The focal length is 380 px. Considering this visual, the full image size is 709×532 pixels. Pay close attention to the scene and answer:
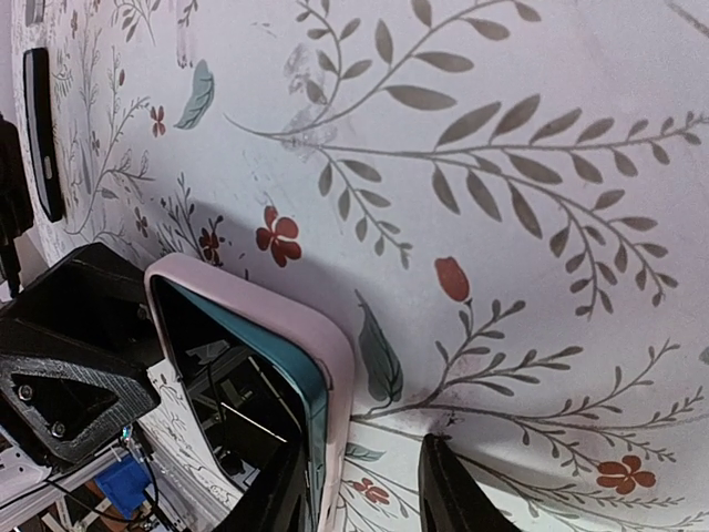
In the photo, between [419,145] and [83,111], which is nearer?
[419,145]

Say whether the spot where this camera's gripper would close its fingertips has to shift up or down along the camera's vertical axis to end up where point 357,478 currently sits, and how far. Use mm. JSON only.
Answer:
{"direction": "down", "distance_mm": 25}

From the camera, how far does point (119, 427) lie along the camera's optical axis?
10.7 cm

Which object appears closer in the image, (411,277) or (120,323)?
(411,277)

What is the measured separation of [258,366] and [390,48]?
0.272 ft

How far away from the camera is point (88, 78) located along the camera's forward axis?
5.78 inches

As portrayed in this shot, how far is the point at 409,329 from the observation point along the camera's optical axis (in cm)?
8.3

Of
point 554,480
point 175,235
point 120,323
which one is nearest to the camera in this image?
point 554,480

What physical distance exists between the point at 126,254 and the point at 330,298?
0.14 meters

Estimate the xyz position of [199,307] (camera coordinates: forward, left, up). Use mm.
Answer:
(96, 42, -12)

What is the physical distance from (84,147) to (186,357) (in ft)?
0.50

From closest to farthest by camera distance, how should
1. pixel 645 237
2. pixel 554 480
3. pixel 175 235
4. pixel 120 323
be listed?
pixel 645 237 < pixel 554 480 < pixel 175 235 < pixel 120 323

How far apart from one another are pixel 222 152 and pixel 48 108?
246 millimetres

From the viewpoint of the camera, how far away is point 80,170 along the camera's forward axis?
0.19m

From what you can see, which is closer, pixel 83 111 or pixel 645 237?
pixel 645 237

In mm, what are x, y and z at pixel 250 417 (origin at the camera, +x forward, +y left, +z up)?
(112, 34, -49)

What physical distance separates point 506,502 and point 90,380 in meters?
0.13

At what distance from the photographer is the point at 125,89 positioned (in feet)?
0.41

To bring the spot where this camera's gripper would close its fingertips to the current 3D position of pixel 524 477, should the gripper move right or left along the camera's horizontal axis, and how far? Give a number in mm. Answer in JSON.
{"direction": "right", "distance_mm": 41}

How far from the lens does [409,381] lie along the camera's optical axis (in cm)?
8.9

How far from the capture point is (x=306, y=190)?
0.09 metres

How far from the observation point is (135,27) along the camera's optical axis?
0.11 metres

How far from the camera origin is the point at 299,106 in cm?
7.8

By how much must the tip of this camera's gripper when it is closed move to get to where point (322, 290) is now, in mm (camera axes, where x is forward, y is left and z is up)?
(1, 10, 46)

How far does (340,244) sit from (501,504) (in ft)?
0.28

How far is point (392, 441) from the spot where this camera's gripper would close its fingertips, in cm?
1.2

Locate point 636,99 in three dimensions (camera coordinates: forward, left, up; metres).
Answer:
(0.042, -0.041, 0.024)
